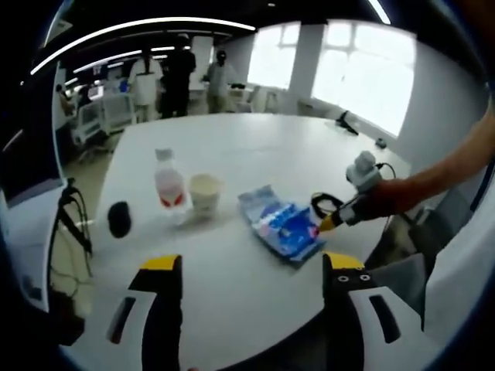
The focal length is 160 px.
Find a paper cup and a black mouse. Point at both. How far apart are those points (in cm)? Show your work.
Paper cup: at (205, 185), depth ≈ 33.1 cm
Black mouse: at (119, 216), depth ≈ 27.8 cm
Gap in the image plane ≈ 21.8 cm
Depth gap = 33.1 − 27.8 = 5.3 cm
Straight-line distance = √(gap in the image plane² + depth gap²) = √(21.8² + 5.3²) = 22.4 cm
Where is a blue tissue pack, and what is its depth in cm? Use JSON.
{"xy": [282, 223], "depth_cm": 34.9}
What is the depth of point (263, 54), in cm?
338.4
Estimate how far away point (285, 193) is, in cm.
47.5
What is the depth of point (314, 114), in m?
2.366
